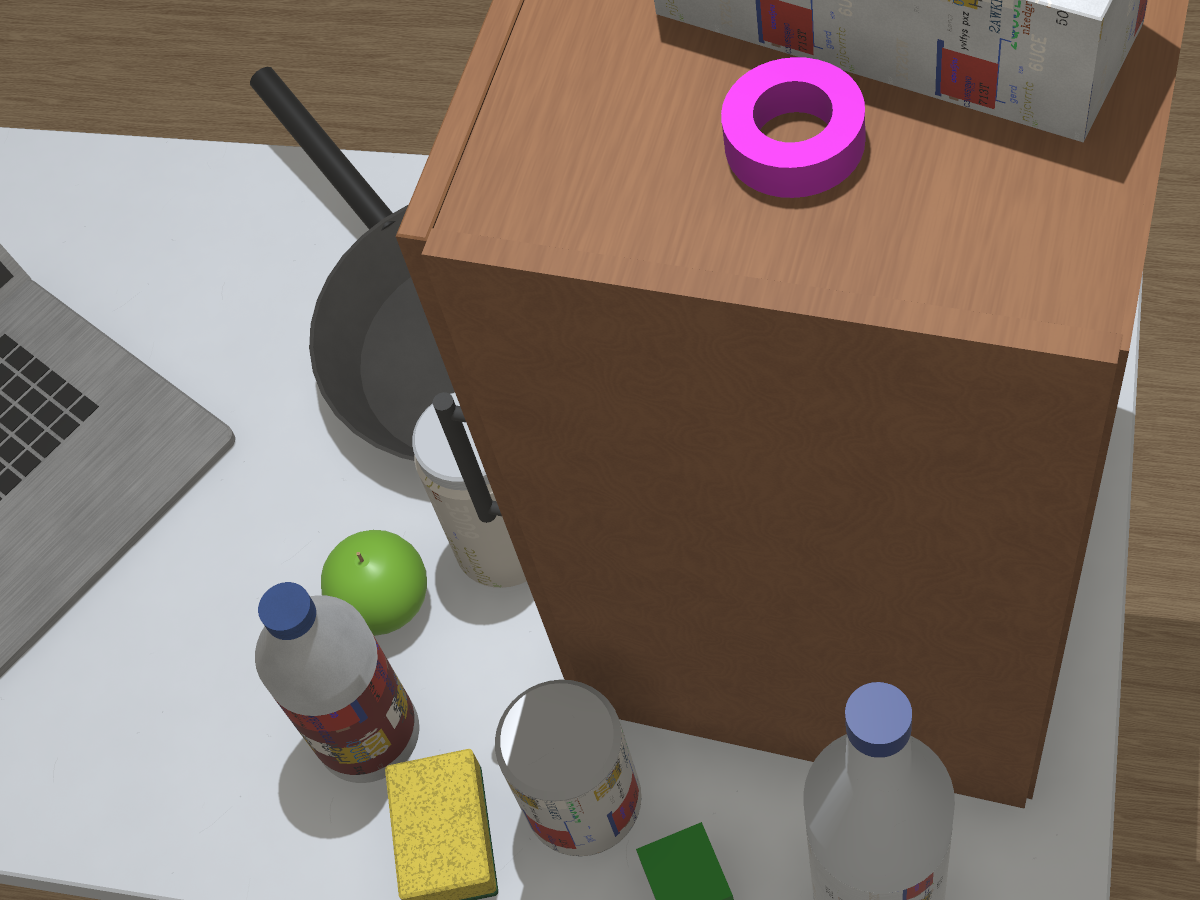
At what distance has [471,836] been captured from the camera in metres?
1.092

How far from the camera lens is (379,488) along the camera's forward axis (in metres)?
1.264

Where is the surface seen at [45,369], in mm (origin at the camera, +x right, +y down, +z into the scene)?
(-413, -60, 1340)

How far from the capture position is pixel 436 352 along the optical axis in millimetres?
1311

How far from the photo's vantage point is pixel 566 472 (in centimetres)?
86.9

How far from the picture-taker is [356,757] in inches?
43.92

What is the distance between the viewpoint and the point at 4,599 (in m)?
1.245

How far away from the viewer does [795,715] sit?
1061 mm

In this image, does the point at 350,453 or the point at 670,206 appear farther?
the point at 350,453

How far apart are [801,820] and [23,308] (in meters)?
0.710

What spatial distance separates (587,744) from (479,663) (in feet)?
0.572

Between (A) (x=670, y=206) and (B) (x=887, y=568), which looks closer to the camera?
(A) (x=670, y=206)

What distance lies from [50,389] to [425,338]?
281mm

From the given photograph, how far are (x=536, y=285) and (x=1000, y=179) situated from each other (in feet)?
0.623

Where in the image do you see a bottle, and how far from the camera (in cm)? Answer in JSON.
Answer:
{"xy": [878, 806], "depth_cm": 86.5}

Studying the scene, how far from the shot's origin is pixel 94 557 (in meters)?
1.252

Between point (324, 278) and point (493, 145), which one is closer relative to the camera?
point (493, 145)

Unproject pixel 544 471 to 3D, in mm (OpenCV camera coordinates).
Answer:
(-27, 10, 874)
